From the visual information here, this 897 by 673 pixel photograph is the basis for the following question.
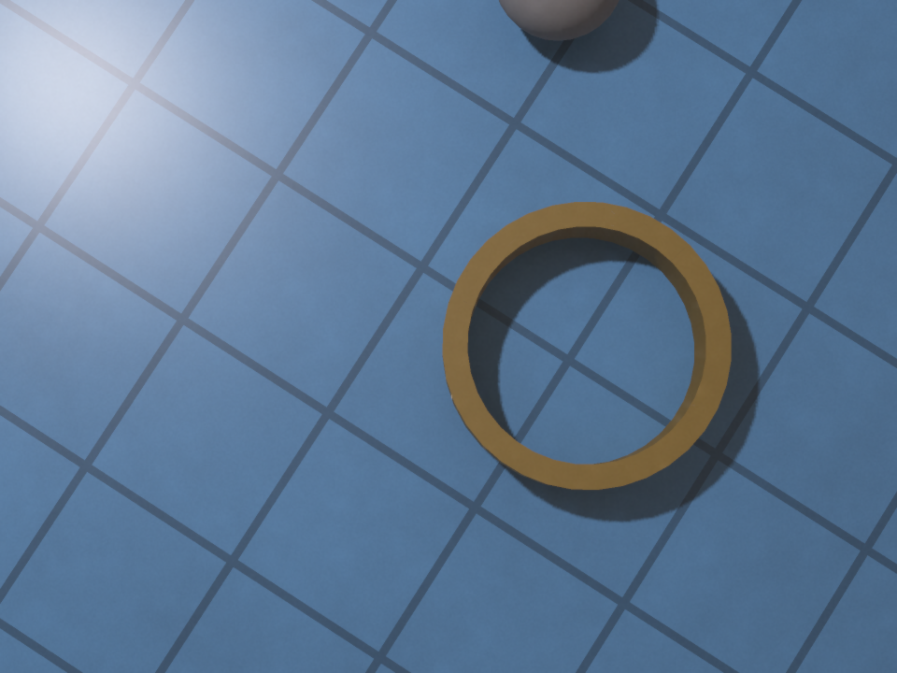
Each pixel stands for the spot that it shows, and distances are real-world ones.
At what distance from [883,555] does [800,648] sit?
4.1 centimetres

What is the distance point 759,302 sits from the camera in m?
0.52

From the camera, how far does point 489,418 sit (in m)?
0.49

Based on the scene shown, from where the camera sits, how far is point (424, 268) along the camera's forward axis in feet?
1.70

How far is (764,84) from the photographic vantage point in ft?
1.71

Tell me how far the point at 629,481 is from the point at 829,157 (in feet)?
0.43

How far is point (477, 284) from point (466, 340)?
0.060ft

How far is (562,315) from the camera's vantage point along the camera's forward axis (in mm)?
515

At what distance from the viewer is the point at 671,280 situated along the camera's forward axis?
20.19 inches

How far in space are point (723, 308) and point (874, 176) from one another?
0.252ft

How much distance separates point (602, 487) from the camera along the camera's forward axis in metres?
0.49

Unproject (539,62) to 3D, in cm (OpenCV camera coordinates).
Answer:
(3.1, -9.3, 52.3)

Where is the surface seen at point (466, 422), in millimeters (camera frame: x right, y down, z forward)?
(6, 27, 488)

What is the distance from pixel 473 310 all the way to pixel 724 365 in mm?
83

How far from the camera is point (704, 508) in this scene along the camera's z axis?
510 mm

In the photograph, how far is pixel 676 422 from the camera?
492 millimetres

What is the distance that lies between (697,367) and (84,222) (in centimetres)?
21.0

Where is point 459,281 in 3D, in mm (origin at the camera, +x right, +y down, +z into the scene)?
(3, -17, 492)
